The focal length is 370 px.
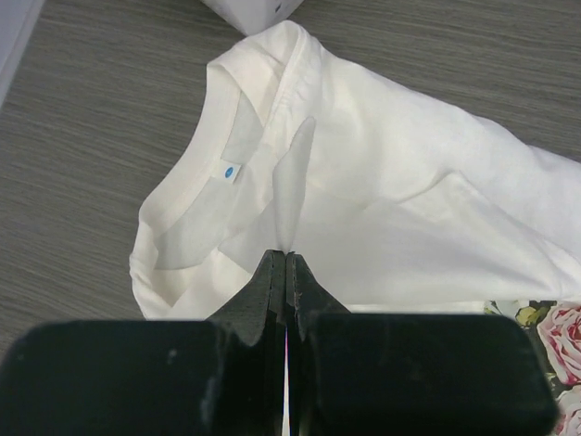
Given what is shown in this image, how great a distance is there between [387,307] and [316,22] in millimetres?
221

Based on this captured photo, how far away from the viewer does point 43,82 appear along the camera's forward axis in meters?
0.31

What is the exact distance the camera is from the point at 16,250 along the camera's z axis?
0.29 m

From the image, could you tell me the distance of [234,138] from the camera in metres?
0.28

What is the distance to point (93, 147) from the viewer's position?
0.961ft

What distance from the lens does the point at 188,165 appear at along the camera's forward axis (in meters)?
0.28

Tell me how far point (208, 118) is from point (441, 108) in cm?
17.0

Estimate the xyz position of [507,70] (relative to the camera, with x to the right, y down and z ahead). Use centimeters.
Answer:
(15.6, -10.7, 25.9)

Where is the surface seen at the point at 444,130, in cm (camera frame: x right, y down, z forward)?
(10.4, -5.9, 24.5)

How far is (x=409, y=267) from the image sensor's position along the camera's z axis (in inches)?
9.23

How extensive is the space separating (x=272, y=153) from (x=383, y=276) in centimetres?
11.4

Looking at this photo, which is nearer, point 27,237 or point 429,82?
point 429,82

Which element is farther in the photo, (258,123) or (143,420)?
(258,123)

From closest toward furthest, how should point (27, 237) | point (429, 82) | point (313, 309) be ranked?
point (313, 309)
point (429, 82)
point (27, 237)

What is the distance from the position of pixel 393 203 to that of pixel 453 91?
0.10 m

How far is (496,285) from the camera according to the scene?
225 millimetres

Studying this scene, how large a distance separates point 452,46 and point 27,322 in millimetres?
383

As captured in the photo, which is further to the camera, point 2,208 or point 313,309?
point 2,208

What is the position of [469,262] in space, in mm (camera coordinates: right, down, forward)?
(114, 29, 229)

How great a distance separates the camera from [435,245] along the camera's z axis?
23.6 cm

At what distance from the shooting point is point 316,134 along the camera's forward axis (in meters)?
0.26

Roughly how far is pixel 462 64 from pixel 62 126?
1.047 feet

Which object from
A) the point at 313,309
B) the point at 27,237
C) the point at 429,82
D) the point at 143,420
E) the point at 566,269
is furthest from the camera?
the point at 27,237
